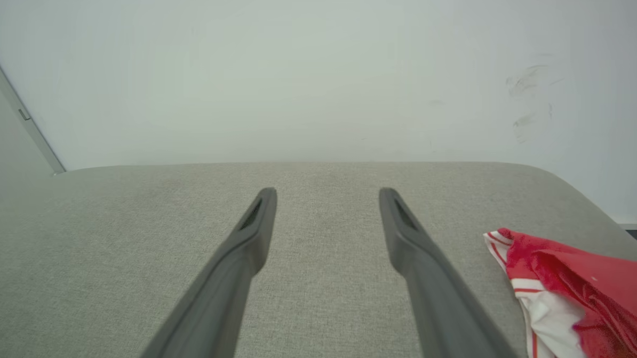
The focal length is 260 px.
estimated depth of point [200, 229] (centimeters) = 35.5
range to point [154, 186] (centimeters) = 48.1
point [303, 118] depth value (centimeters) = 67.0
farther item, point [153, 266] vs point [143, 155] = point [143, 155]
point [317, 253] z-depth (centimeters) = 30.0
